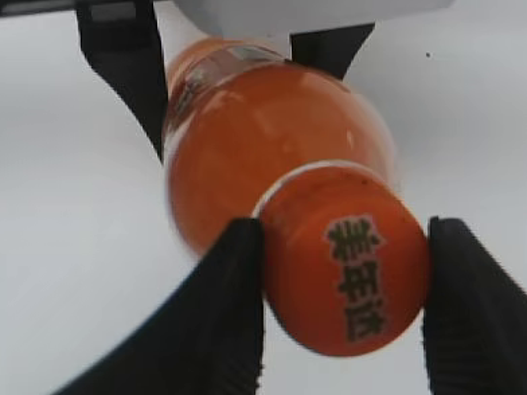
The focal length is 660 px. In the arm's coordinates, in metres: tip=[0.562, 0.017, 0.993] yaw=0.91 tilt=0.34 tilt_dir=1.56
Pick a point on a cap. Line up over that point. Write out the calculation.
Cap: pixel (347, 277)
Where the gripper would land: (347, 272)
Offset right in the picture ≈ -0.004 m
Offset up in the picture ≈ 0.005 m
Picture right, in the arm's axes = (cos(yaw), sin(yaw)) = (cos(0.91), sin(0.91)) = (0.614, 0.790)
Picture up, in the arm's axes = (-sin(yaw), cos(yaw)) = (-0.790, 0.614)
Move = offset right × picture right + offset up × picture up = -0.004 × (0.614, 0.790) + 0.005 × (-0.790, 0.614) = (-0.006, 0.000) m
Target = tip + move = (0.562, 0.017) + (-0.006, 0.000) = (0.556, 0.017) m
Distance to move = √((-0.006)² + 0.000²) = 0.006 m
Lined up already (within 0.02 m)? 0.006 < 0.02, so yes
